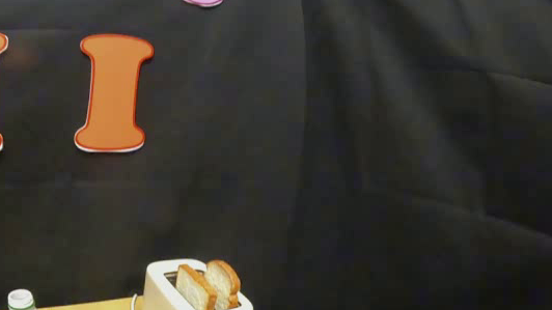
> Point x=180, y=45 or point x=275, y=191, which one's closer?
point x=180, y=45
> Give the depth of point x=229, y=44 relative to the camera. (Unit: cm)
85.3 cm
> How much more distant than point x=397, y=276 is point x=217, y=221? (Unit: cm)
16.6 cm
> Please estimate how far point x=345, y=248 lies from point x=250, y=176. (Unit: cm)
34.0 cm
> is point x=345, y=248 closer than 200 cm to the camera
yep
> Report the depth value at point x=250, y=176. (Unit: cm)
93.6 cm
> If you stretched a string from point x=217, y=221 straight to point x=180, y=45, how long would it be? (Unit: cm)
53.3 cm
